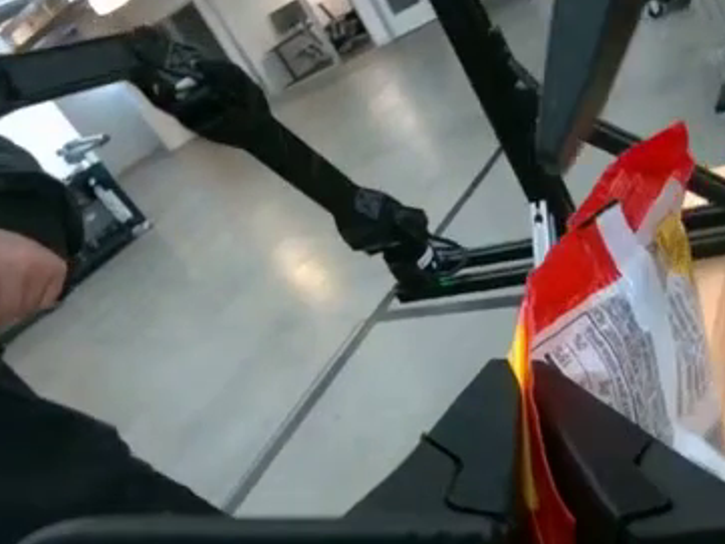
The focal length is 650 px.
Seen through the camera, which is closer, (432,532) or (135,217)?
(432,532)

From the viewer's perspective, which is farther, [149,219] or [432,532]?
[149,219]

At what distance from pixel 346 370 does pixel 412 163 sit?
1702mm

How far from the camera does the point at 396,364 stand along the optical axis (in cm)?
241.0

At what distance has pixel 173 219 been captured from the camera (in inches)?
221.01

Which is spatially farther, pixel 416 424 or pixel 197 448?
pixel 197 448

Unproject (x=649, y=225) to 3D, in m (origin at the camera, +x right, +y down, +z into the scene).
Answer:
(0.059, -0.009, 0.126)

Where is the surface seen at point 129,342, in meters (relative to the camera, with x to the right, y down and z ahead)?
(-1.415, 0.435, 4.221)

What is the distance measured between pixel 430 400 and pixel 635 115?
5.838 feet

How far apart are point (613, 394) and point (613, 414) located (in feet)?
0.118

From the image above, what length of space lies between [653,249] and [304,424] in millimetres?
2373

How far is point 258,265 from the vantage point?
414.6cm

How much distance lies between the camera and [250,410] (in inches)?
106.98

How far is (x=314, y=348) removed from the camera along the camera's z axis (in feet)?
9.362

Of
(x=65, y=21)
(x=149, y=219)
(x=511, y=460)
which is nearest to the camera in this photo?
(x=511, y=460)

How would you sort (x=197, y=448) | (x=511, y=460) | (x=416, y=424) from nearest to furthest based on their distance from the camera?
(x=511, y=460) → (x=416, y=424) → (x=197, y=448)

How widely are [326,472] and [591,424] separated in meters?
2.131

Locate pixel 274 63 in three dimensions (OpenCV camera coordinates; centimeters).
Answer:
(-73.8, -179.3, 572.5)

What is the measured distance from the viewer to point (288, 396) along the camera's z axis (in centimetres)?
263.9

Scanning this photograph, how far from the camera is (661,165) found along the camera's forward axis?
0.419ft

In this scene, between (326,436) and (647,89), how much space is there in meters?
2.325

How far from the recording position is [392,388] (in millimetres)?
2303

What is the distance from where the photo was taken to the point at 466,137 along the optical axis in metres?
3.791
